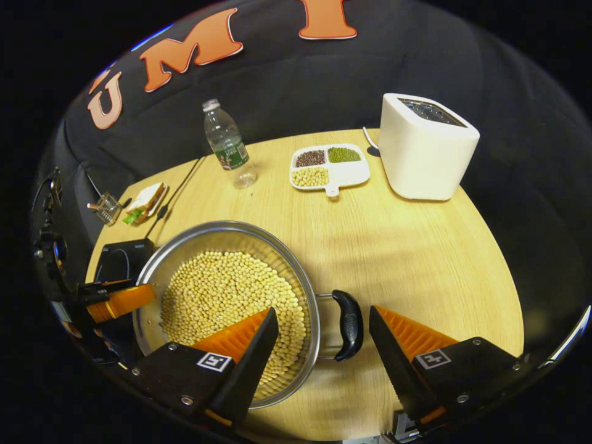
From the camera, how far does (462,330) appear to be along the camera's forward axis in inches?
5.95

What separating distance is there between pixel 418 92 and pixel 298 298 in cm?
74.7

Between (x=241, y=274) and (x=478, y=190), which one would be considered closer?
(x=241, y=274)

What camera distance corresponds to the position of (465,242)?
232 mm

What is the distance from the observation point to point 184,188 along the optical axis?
1.733 ft

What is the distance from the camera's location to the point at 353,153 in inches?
16.43

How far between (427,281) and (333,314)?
14.1 centimetres

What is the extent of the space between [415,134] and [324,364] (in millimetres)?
363

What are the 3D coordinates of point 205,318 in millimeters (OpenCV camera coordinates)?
(-139, 158, 238)

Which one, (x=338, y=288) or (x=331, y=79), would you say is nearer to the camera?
(x=338, y=288)

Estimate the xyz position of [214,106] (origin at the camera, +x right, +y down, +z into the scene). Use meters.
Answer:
(-0.159, -0.241, 0.287)

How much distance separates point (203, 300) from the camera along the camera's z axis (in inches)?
10.14

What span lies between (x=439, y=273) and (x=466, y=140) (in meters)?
0.223

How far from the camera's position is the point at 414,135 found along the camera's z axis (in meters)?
0.214

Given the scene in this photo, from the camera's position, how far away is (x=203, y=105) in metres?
0.282

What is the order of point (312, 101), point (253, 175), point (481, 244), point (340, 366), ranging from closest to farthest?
point (340, 366)
point (481, 244)
point (253, 175)
point (312, 101)

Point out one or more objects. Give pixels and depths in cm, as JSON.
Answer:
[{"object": "pot", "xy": [215, 238], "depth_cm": 27.3}]

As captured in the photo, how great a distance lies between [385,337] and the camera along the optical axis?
10.2 cm
